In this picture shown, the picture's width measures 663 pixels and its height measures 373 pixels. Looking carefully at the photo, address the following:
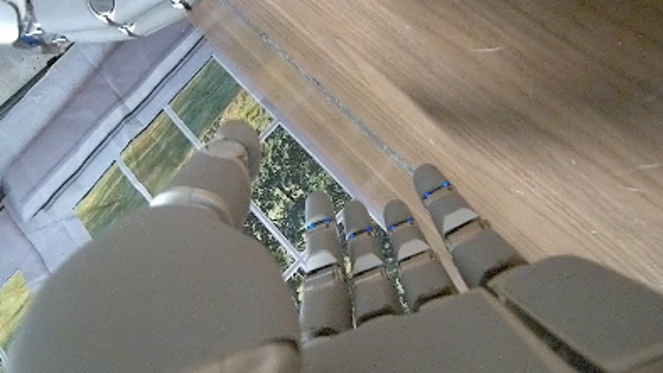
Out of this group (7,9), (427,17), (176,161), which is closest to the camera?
(427,17)

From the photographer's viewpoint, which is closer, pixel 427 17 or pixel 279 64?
pixel 427 17

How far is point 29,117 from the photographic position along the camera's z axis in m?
0.813

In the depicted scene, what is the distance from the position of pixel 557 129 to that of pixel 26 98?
1.019 m

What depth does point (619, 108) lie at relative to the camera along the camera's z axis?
12.5cm

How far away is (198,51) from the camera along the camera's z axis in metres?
0.772

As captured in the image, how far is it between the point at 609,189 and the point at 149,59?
83.2 cm

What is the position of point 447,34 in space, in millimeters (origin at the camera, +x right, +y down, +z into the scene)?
(50, -59, 169)

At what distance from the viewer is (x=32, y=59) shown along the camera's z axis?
87.4 cm

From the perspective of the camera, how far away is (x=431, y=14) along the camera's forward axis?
170 mm

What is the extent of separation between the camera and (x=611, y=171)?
14.5 centimetres

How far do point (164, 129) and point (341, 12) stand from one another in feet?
1.947

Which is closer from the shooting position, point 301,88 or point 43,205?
point 301,88

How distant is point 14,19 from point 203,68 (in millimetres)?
562

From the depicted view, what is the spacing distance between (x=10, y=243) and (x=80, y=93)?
12.12 inches

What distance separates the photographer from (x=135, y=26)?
0.227 metres

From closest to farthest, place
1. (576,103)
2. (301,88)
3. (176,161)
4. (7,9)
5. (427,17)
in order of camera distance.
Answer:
(576,103) → (427,17) → (7,9) → (301,88) → (176,161)

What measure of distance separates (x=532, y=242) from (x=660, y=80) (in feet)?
0.508

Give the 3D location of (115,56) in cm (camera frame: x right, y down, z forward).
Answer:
(-44.8, -24.3, 81.2)

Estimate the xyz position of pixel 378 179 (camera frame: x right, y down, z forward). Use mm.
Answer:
(57, -6, 455)

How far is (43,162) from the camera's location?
2.532 feet

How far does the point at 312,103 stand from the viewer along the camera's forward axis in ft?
1.482

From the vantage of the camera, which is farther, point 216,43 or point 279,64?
point 216,43
